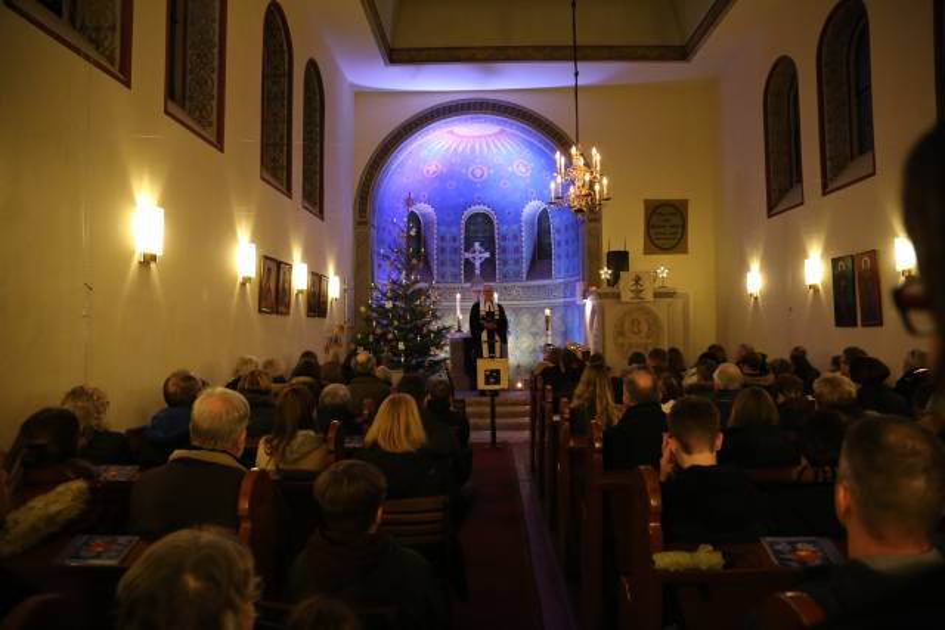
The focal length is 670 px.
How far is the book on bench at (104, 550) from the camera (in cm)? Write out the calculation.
Endpoints: (61, 552), (131, 552)
Actual size ≈ 26.0 cm
Size in pixels = 131 - 61 = 70 px
Distance from the camera = focal length * actual size / size in pixels = 670 * 26.0 / 70 = 248.9 cm
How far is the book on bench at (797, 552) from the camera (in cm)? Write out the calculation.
Endpoints: (766, 552), (841, 552)
Actual size ≈ 25.7 cm
Size in pixels = 841 - 766 = 75 px
Distance from the camera = focal length * actual size / size in pixels = 670 * 25.7 / 75 = 229.6 cm
